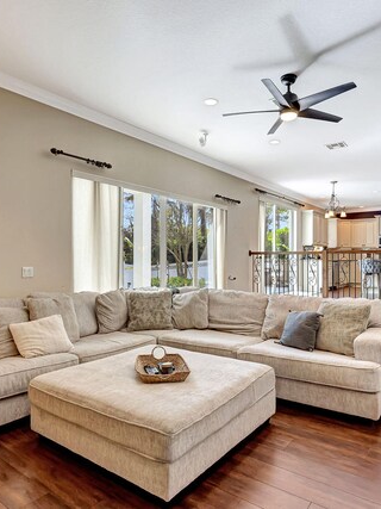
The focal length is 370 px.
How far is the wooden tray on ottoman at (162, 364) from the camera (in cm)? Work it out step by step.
Edges: (134, 365), (188, 365)
Physical span ~ 37.3 cm
Span in the image = 188 - 134 = 54 px
Depth = focal length * physical span / span in the image = 370 * 37.3 / 54 = 255.6 cm
